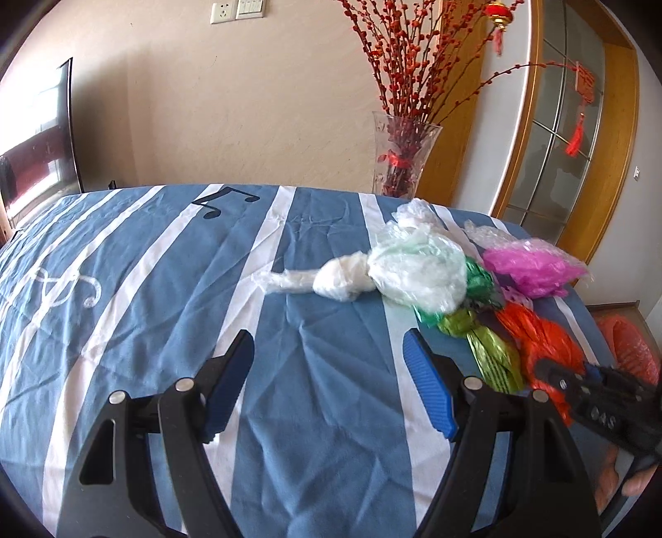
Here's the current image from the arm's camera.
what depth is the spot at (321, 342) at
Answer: About 7.2 in.
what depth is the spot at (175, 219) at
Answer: About 11.9 in.
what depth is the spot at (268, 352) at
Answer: About 6.7 in.
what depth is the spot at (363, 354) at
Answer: About 7.0 in.
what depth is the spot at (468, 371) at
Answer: About 6.6 in.
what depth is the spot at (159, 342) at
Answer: About 6.3 in.
